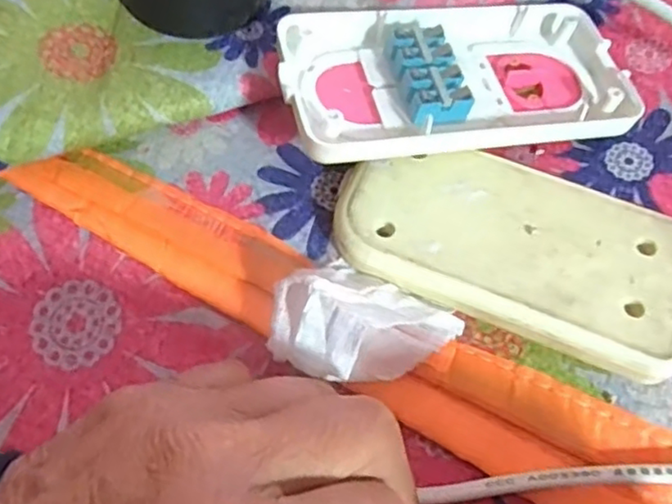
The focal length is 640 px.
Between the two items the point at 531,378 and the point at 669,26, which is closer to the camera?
the point at 531,378

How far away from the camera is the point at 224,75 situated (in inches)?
8.94

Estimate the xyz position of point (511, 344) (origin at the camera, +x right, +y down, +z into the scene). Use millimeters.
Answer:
(56, 30, 210)

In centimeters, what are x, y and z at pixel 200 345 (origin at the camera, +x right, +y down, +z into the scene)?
(-4.4, 3.1, 21.0)

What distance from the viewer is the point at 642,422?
0.201 m

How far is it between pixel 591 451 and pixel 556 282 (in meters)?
0.051

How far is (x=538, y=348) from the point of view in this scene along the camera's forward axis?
0.210 meters

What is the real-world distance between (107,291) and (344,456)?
0.352 feet

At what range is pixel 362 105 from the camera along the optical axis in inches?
8.73

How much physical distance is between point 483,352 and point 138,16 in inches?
6.77

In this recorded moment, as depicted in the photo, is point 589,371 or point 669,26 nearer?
point 589,371

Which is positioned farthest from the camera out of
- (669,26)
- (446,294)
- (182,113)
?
(669,26)

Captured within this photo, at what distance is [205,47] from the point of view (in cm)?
23.3

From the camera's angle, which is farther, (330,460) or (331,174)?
(331,174)

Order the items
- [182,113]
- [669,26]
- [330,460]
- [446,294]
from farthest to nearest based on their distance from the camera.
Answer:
[669,26]
[182,113]
[446,294]
[330,460]

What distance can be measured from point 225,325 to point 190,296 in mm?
16

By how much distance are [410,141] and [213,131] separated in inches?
2.86

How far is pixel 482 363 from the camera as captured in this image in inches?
8.06

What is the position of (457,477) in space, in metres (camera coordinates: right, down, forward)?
(0.037, 0.068, 0.199)

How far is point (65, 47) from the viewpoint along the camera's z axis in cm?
21.9

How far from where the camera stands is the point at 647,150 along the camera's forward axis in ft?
0.781

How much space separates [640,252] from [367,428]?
0.371ft

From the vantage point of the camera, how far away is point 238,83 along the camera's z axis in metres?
0.229
